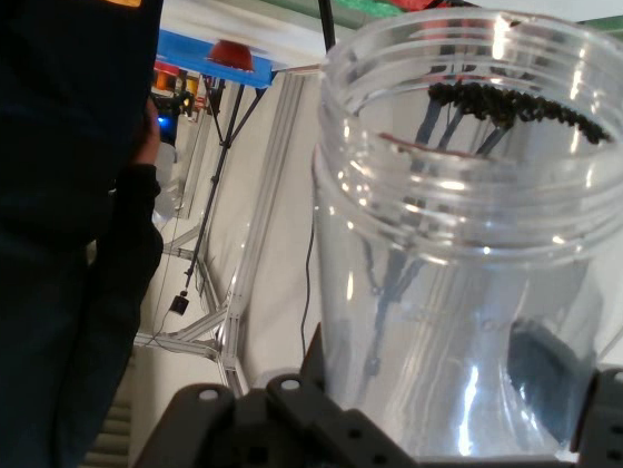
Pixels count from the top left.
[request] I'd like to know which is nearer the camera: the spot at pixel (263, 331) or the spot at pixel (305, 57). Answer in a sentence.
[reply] Of the two, the spot at pixel (263, 331) and the spot at pixel (305, 57), the one nearest the camera is the spot at pixel (305, 57).
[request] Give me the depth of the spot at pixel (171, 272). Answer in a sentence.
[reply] The range from the camera to the spot at pixel (171, 272) is 5.27 meters.
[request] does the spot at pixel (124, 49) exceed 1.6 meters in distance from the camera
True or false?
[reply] false
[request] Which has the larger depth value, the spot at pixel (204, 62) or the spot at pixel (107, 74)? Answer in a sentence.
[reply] Seen from the camera, of the spot at pixel (204, 62) and the spot at pixel (107, 74) the further one is the spot at pixel (204, 62).
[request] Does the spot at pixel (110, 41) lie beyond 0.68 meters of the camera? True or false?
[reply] true
